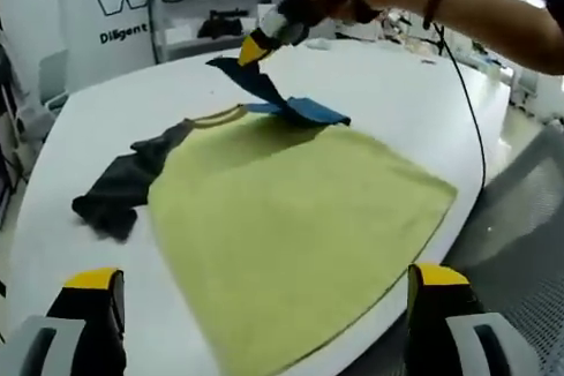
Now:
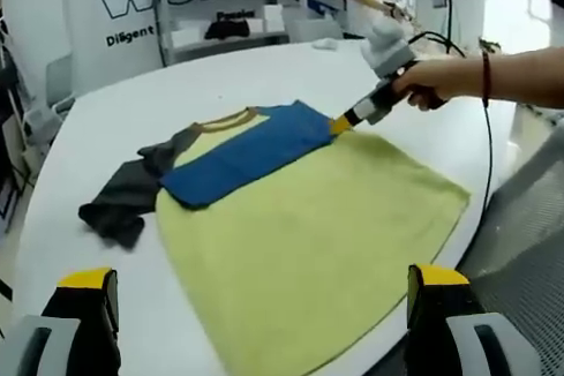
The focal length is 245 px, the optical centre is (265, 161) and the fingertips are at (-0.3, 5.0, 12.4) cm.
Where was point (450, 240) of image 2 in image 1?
[437, 233]
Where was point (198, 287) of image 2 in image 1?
[189, 276]
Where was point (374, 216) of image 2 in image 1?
[361, 208]
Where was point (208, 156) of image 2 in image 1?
[199, 150]
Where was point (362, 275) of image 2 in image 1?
[350, 264]
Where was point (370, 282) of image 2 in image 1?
[357, 272]
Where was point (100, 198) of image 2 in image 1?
[93, 192]
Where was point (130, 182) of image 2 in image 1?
[123, 176]
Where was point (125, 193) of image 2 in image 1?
[117, 186]
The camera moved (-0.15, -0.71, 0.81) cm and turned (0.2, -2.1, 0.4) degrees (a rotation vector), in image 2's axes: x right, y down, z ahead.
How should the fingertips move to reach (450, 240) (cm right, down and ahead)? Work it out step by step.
Same point in image 1: (437, 233)
Lens distortion: too large to triangulate
Estimated depth: about 21.4 cm
Right of the camera: about 21.6 cm
Down from the camera: about 9.2 cm
From the fingertips = (right, down, depth) - fingertips = (21.6, 9.2, 21.4) - (-0.3, 5.0, 12.4) = (21.9, 4.2, 9.0) cm
Between the fingers? no
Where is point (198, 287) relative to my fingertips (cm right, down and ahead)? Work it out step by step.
Same point in image 1: (189, 276)
Lens distortion: too large to triangulate
Estimated depth: about 20.3 cm
Right of the camera: about -6.2 cm
Down from the camera: about 11.9 cm
From the fingertips = (right, down, depth) - fingertips = (-6.2, 11.9, 20.3) - (-0.3, 5.0, 12.4) = (-5.9, 6.9, 7.9) cm
Between the fingers? no
